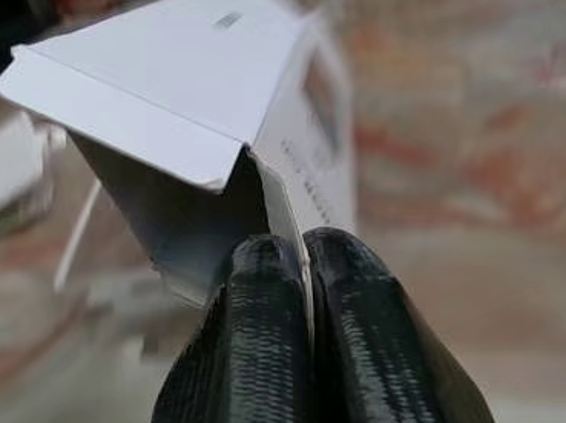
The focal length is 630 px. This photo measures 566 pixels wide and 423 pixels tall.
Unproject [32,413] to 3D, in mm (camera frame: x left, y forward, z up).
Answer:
(95, 231, -77)

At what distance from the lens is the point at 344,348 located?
66mm

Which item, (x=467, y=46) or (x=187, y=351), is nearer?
(x=187, y=351)

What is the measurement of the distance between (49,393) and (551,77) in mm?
310

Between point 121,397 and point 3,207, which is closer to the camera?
point 121,397

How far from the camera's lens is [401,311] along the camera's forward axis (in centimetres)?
7.1

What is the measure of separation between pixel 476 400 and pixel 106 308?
0.764 ft

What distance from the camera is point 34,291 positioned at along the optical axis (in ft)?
0.99

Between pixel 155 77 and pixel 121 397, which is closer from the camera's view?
pixel 155 77

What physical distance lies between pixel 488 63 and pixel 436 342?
365mm

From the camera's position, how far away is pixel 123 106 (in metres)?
0.12

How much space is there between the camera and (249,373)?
2.40 inches

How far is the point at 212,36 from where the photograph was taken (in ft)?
0.60

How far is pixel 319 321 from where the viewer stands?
75 mm

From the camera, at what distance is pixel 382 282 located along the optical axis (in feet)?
0.25

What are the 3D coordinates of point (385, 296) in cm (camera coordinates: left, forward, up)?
(-1.2, 7.3, -1.0)

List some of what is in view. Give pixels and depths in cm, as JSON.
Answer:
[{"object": "cardboard", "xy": [197, 101], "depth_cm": 13.2}]

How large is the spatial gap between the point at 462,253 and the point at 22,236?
0.25 metres
